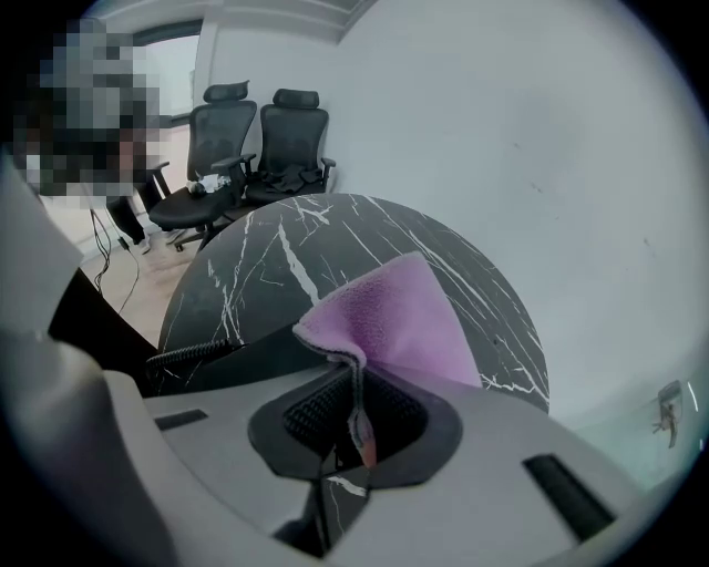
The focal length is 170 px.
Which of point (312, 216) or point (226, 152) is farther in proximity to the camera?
point (226, 152)

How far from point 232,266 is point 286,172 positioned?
1204 mm

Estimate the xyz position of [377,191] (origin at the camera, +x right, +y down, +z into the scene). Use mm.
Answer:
(99, -498, 855)

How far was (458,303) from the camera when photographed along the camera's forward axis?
1.000ft

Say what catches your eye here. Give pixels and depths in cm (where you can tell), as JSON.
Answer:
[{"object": "cloth", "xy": [390, 313], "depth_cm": 10.8}, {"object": "dark desk phone", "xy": [253, 351]}]

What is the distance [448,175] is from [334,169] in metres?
0.933

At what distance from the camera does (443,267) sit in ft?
1.218

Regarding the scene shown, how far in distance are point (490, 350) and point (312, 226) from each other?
1.406 feet

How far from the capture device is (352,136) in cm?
89.3

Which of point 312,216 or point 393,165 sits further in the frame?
point 393,165

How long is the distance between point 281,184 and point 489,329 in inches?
49.89

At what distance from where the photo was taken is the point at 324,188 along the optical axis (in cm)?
112.5

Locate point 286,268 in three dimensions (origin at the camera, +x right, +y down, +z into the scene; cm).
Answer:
(-11.5, -2.0, 25.1)

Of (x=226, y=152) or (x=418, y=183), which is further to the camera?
(x=226, y=152)

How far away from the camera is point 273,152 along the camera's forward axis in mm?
1012

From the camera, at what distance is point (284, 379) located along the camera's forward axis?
7.4 cm

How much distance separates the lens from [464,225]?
545mm

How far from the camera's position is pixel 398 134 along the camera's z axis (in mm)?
645
